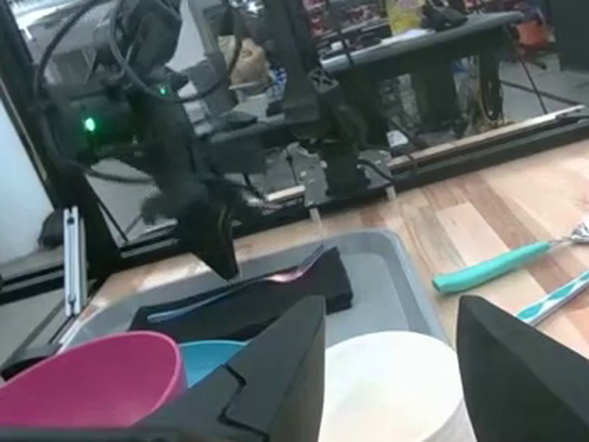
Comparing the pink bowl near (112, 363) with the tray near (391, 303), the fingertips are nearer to the pink bowl.
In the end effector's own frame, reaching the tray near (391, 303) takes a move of 3.8 cm right, 18.7 cm down and 34.0 cm forward.
